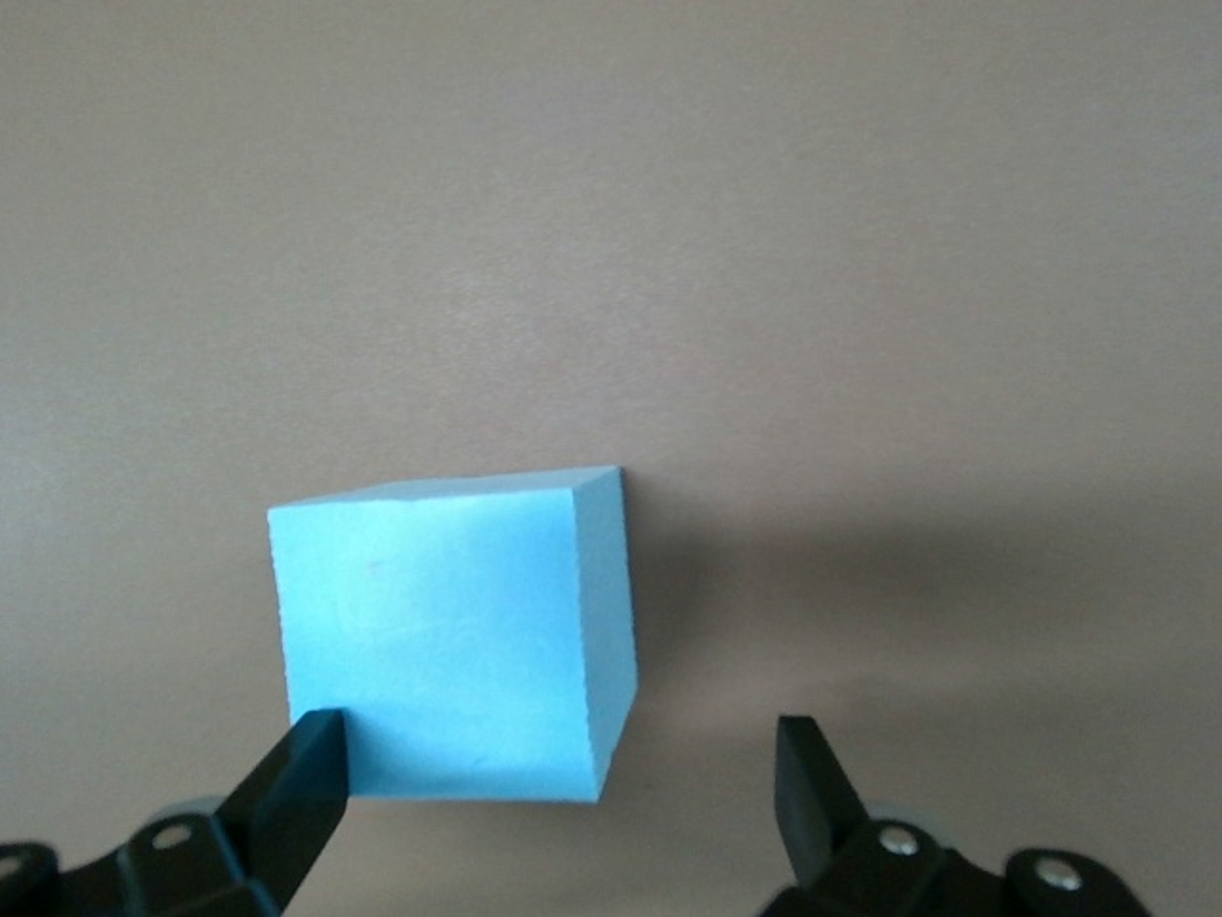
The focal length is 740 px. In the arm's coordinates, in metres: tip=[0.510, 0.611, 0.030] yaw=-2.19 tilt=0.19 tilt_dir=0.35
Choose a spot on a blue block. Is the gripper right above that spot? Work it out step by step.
Blue block: pixel (455, 612)
Going straight down, the gripper lands at: (567, 730)
Gap right in the picture ≈ -0.015 m
Gap up in the picture ≈ 0.033 m
Picture right, in the arm's axes = (cos(yaw), sin(yaw)) = (cos(-2.19), sin(-2.19)) = (-0.580, -0.814)
Picture up, in the arm's axes = (-sin(yaw), cos(yaw)) = (0.814, -0.580)
Move = gap right × picture right + gap up × picture up = -0.015 × (-0.580, -0.814) + 0.033 × (0.814, -0.580) = (0.036, -0.007) m
Target = tip + move = (0.510, 0.611) + (0.036, -0.007) = (0.546, 0.604) m
Length of the move = √(0.036² + (-0.007)²) = 0.037 m
Lined up (within 0.02 m)? 0.037 ≥ 0.02, so no
